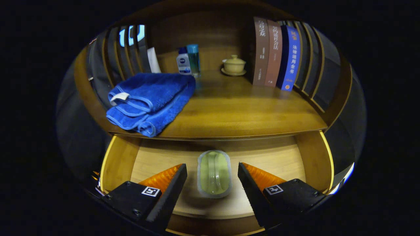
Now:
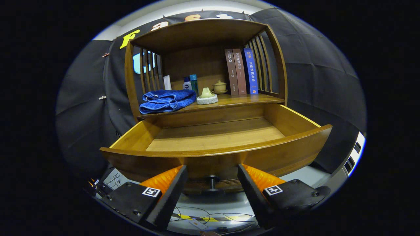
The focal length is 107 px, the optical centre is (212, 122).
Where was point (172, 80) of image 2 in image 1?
[160, 53]
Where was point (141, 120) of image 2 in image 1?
[114, 135]
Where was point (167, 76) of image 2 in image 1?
[152, 50]
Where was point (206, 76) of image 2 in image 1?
[213, 47]
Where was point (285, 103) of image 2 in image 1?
[323, 132]
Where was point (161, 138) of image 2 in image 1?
[148, 148]
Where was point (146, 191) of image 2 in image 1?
on the gripper
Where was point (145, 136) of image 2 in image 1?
[127, 152]
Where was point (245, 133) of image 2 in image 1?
[261, 158]
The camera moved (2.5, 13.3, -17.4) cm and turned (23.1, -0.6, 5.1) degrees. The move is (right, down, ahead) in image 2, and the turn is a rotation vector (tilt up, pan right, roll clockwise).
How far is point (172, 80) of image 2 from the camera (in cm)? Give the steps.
Match in image 1: (160, 53)
Lens distortion: too large to triangulate
Depth ~ 58.4 cm
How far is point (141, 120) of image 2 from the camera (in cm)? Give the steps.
Match in image 1: (114, 135)
Lens distortion: too large to triangulate
Depth ~ 32.6 cm
